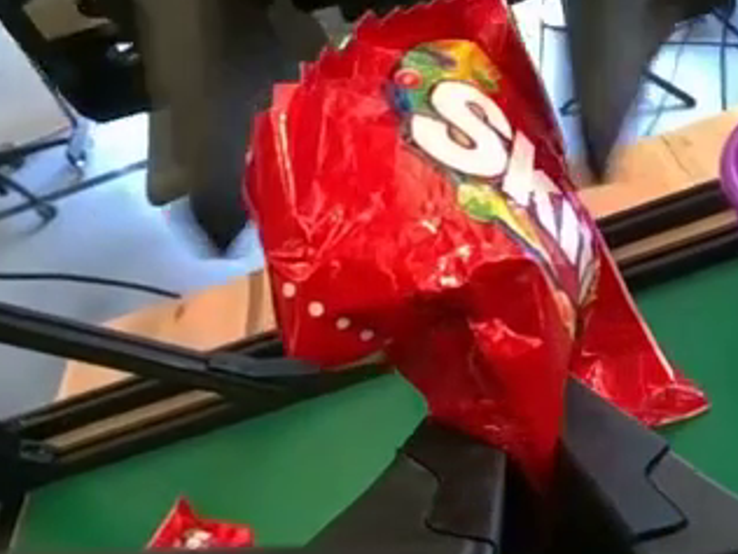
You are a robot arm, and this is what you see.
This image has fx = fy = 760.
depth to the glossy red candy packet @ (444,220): 8.1 centimeters
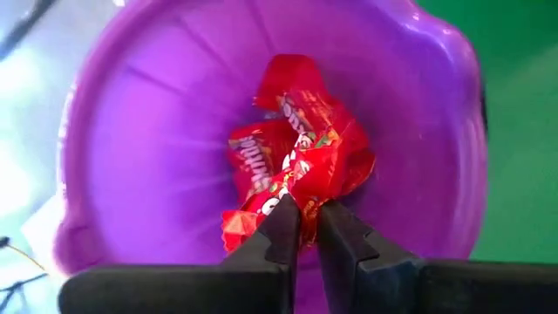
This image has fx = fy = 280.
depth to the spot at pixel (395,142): 13.6 centimeters
